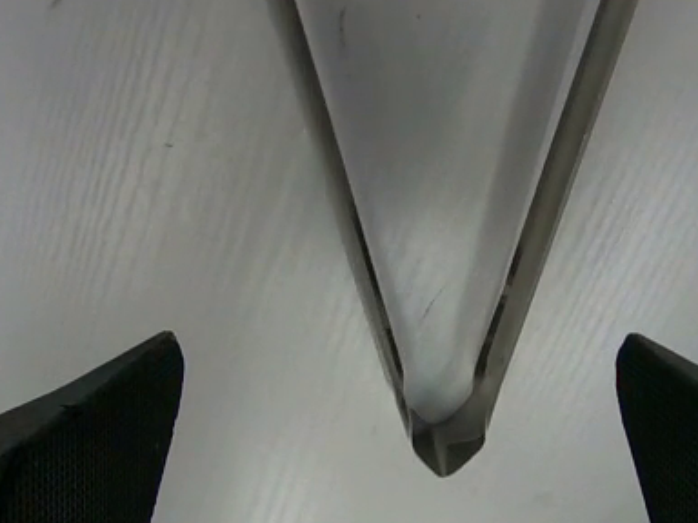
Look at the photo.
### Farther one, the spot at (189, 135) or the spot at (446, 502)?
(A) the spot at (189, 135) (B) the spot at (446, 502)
(B) the spot at (446, 502)

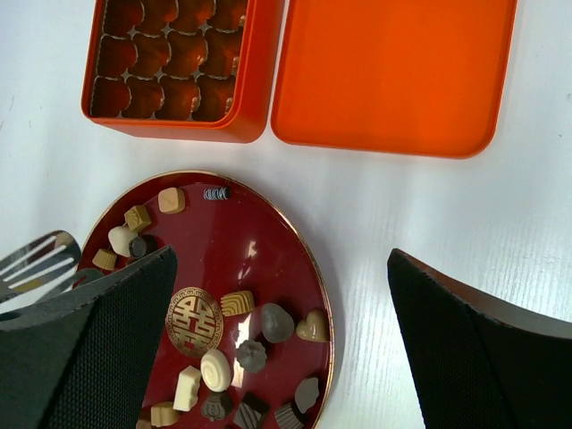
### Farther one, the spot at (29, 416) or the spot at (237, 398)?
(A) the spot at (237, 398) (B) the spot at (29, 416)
(A) the spot at (237, 398)

